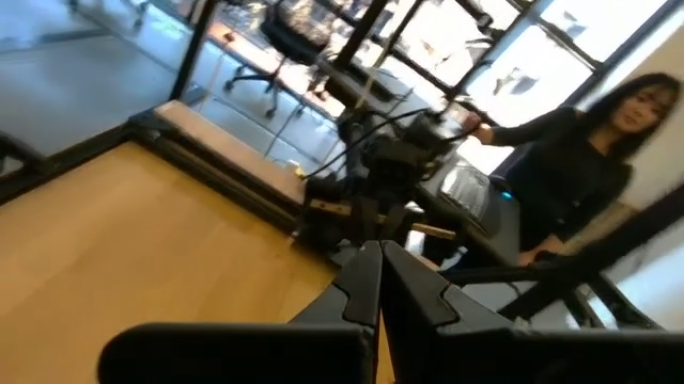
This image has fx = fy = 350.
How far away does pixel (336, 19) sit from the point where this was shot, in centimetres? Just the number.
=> 309.2
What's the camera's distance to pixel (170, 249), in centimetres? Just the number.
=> 45.7
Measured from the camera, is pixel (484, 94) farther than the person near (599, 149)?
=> yes
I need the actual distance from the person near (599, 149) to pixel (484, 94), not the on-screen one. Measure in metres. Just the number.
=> 2.247
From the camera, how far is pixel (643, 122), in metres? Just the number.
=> 1.184
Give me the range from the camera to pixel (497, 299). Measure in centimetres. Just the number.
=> 66.6
